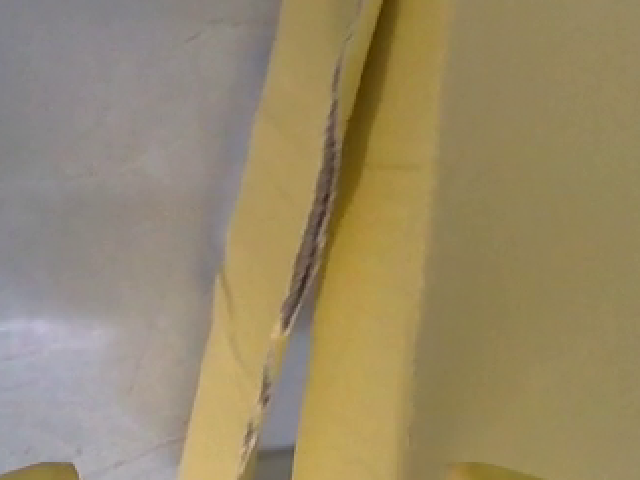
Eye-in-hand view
Of the surface at (413, 95) and the surface at (558, 433), the one nearer the lens is the surface at (413, 95).
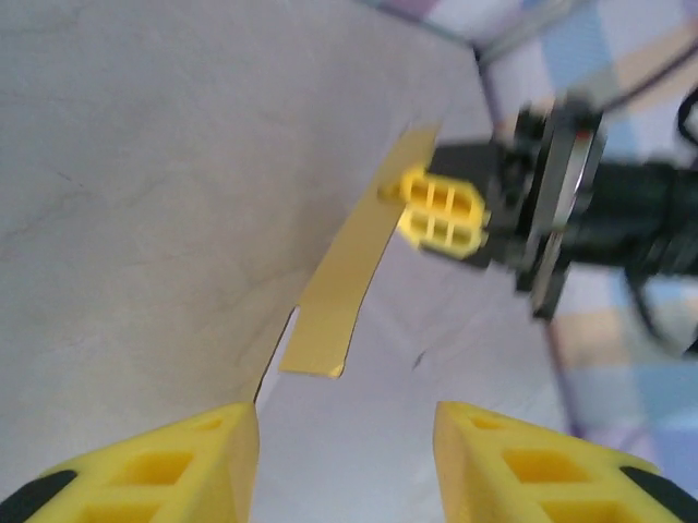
Of the surface at (423, 305) and the surface at (23, 192), the one nearer the lens is the surface at (23, 192).
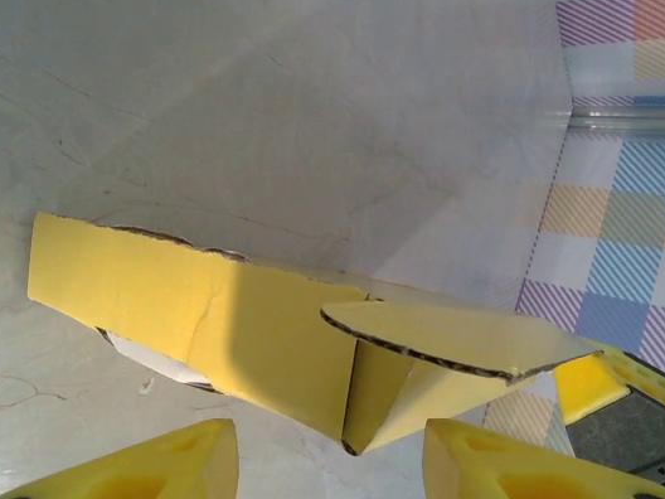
Of the surface at (59, 406) and the surface at (617, 105), the one nearer the lens is the surface at (59, 406).
